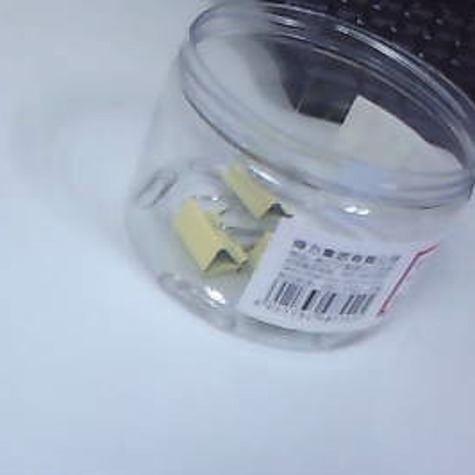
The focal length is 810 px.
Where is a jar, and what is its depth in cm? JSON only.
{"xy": [313, 158], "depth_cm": 21.4}
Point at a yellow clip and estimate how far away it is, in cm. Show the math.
Pixel: (215, 250)
Opposite edges: (179, 209), (231, 270)
Size in the image = sqrt((231 - 179)^2 + (270 - 209)^2) = 80 px
True size ≈ 2.5 cm
Depth = focal length * true size / size in the image = 810 * 2.5 / 80 = 25.3 cm
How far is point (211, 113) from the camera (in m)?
0.232
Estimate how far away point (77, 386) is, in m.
0.217
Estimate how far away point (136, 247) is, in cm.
26.7
